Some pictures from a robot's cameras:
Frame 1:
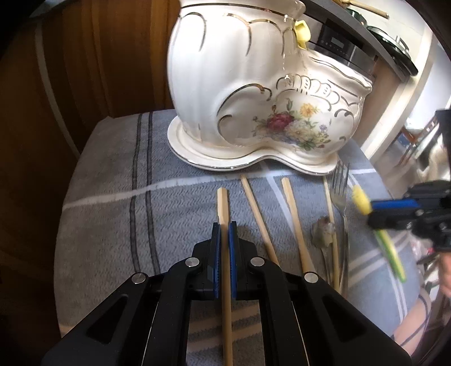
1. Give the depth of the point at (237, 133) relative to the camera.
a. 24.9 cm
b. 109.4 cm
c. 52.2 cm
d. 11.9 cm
d.
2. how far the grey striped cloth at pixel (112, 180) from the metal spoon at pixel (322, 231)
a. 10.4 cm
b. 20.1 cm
b.
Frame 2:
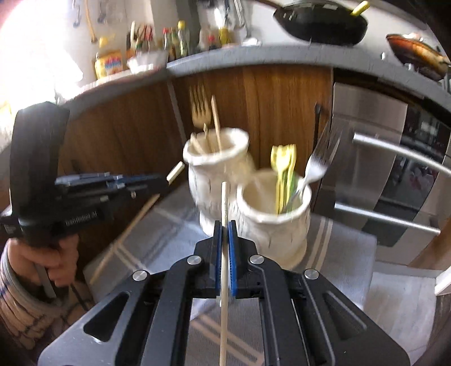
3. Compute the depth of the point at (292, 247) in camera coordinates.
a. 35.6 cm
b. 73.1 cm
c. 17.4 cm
c.
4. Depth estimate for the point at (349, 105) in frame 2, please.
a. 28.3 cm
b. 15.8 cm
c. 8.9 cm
a.
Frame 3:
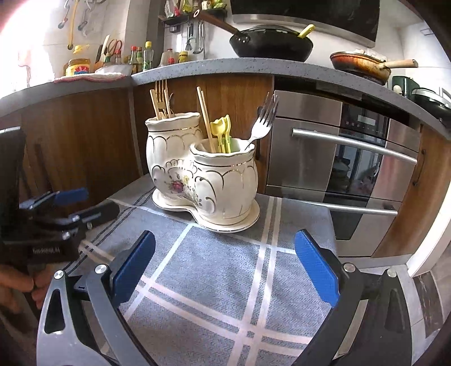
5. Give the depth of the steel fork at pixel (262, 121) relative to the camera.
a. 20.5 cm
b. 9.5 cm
a.
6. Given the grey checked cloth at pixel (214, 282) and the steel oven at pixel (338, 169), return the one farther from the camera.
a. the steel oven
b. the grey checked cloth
a.
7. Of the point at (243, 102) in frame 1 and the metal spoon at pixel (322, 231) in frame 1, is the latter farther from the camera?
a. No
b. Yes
b.
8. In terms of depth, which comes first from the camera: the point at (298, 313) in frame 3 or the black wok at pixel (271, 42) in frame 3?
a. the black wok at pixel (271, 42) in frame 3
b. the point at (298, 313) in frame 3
b.
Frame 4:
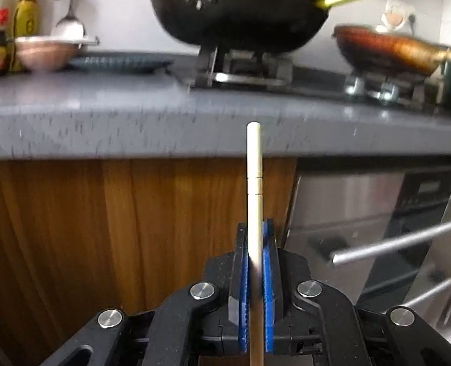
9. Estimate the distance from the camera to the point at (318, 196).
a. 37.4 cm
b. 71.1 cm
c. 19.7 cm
a.
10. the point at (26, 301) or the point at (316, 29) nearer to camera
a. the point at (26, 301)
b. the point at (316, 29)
a.
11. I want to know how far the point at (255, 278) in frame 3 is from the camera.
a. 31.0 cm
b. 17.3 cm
b.
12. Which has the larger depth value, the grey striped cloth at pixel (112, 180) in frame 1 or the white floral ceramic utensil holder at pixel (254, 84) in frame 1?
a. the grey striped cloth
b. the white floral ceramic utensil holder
a.
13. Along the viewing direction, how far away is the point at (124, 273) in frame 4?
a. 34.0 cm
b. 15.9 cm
a.
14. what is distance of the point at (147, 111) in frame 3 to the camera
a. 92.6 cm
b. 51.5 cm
b.
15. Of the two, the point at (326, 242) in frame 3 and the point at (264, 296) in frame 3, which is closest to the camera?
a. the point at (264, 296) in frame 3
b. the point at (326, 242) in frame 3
a.
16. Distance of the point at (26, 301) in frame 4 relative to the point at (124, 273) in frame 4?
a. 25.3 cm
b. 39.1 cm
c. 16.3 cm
c.
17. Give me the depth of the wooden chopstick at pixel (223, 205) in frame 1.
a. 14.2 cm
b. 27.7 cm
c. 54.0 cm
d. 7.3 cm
a.
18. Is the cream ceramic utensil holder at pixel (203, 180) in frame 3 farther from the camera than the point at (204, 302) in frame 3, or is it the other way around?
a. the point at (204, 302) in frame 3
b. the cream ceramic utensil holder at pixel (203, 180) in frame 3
b.
